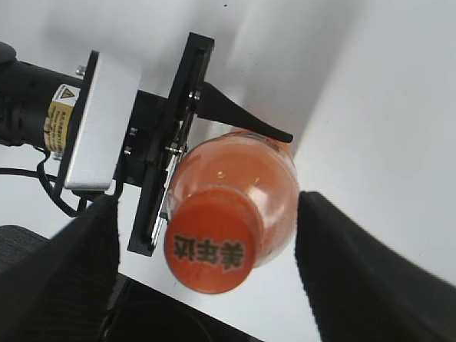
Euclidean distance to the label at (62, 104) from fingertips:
0.16 m.
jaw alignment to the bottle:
Right: 0.01 m, up: 0.01 m.
